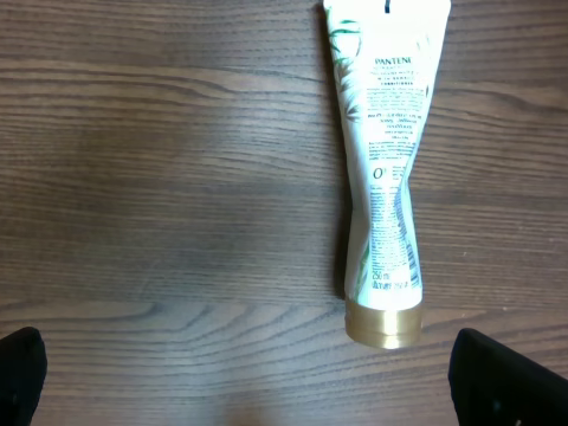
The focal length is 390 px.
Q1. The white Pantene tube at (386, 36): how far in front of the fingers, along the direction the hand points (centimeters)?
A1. 17.3 cm.

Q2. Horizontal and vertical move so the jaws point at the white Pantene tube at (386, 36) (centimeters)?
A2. Right 8.4 cm / up 6.8 cm.

